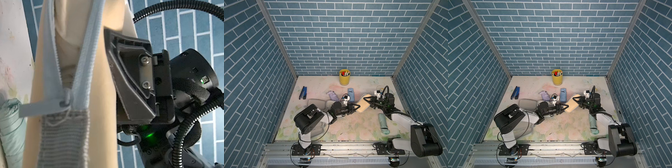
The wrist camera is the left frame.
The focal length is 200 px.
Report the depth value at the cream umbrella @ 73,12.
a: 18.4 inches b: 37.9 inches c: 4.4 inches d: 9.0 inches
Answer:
c
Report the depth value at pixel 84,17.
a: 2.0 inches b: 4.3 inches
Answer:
b
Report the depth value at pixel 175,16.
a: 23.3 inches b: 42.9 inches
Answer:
a
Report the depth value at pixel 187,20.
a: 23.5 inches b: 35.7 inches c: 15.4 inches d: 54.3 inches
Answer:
a
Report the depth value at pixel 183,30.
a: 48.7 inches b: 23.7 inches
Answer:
b
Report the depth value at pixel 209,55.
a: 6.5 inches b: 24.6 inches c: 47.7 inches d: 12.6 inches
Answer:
b
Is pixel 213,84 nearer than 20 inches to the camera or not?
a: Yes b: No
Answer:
a
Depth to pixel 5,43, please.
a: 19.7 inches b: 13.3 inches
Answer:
b
